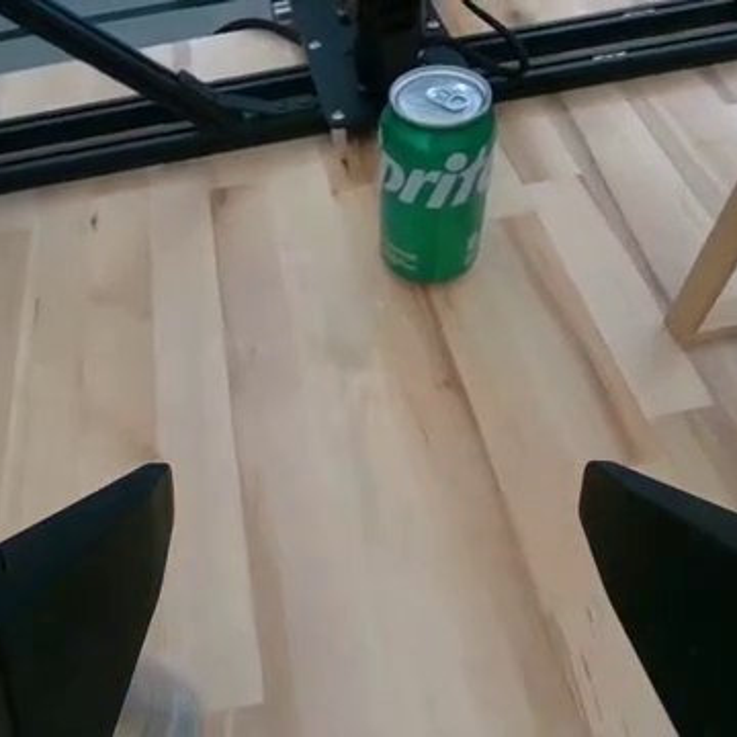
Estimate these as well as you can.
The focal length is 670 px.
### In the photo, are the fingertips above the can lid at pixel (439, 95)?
No.

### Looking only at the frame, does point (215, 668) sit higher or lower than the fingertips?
In the frame, point (215, 668) appears lower than the fingertips.

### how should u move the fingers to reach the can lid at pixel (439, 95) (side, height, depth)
Travel 0.052 m right, 0.071 m up and 0.293 m forward.

